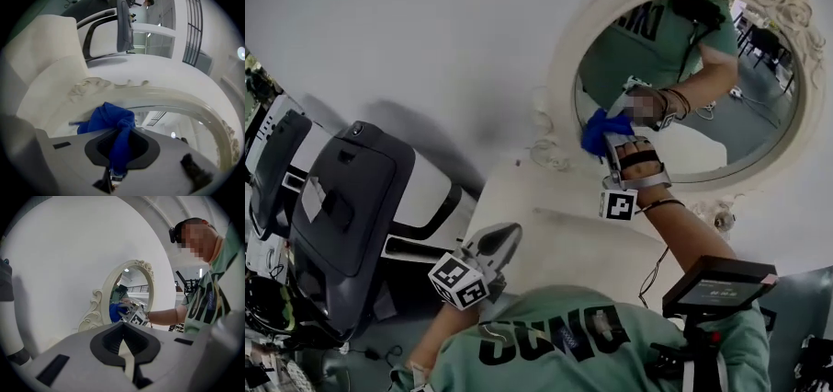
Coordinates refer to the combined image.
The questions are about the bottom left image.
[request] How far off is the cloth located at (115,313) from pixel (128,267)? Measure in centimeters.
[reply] 34.2
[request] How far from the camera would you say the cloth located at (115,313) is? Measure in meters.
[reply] 0.370
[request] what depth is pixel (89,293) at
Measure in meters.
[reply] 0.300
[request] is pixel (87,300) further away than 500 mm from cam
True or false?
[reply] False
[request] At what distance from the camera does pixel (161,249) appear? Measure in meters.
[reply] 0.893
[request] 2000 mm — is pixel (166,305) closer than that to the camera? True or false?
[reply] True
